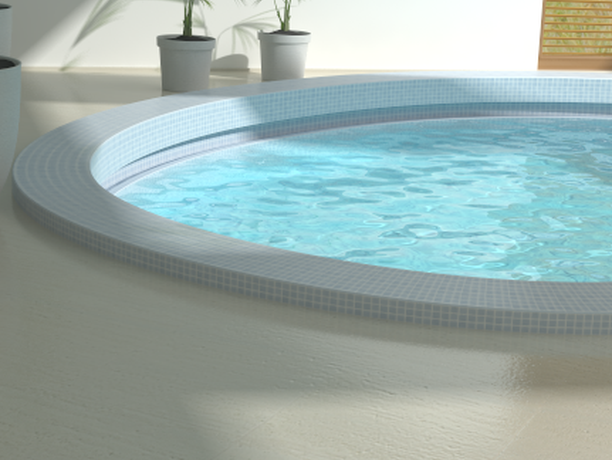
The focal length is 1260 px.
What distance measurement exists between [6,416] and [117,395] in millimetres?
311

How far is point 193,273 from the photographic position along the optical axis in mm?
4683

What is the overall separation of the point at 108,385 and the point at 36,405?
23 cm

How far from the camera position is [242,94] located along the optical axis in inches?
333

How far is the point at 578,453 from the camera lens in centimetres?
336

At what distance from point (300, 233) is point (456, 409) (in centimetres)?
284

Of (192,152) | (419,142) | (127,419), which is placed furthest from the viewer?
(419,142)

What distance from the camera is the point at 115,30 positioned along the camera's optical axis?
9.73 m

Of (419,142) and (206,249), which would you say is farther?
(419,142)

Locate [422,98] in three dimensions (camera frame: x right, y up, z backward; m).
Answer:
(0.90, 1.01, -9.66)

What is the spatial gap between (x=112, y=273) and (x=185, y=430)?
144 centimetres

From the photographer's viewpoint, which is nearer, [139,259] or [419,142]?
[139,259]

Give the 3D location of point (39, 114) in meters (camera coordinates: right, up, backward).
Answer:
(-1.62, 0.71, -7.85)

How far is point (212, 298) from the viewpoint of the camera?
4521 mm

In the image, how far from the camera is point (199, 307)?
443cm

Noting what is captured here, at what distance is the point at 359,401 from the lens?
3667 mm

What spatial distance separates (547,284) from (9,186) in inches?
107

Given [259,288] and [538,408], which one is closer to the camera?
[538,408]

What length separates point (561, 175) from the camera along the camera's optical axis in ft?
26.2

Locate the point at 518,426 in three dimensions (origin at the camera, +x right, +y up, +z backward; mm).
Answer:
(595, -548, -3519)

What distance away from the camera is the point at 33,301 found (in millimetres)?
4430

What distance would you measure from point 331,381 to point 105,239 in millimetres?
1499

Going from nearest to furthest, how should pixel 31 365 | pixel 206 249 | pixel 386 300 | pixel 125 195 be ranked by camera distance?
pixel 31 365
pixel 386 300
pixel 206 249
pixel 125 195
